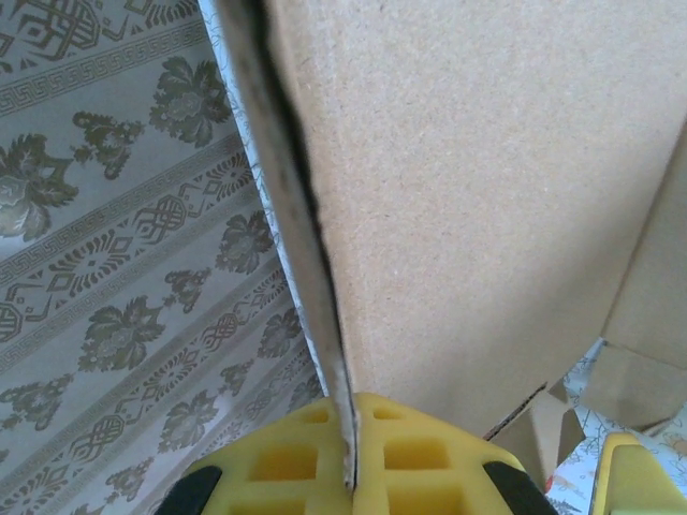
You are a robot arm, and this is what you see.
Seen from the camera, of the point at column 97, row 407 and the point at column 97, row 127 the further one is the point at column 97, row 407.
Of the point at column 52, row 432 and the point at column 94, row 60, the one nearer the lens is the point at column 94, row 60.
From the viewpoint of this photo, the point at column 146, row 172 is 31.3 cm away.
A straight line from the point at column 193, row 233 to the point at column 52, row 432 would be 18.7 cm long.
